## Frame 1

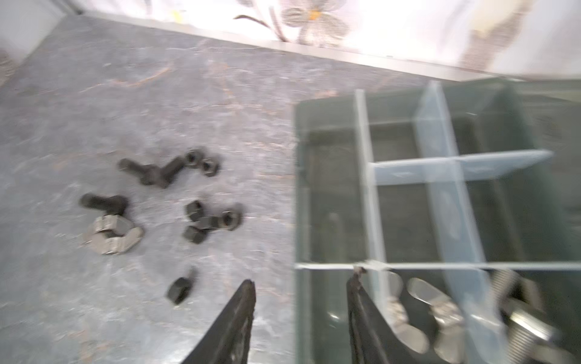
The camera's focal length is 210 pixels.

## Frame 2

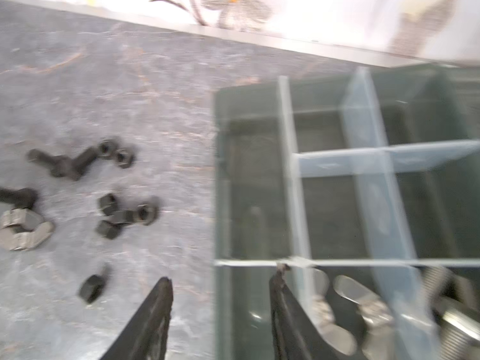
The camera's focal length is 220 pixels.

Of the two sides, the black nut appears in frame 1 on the left.
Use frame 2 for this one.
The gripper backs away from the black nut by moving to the right.
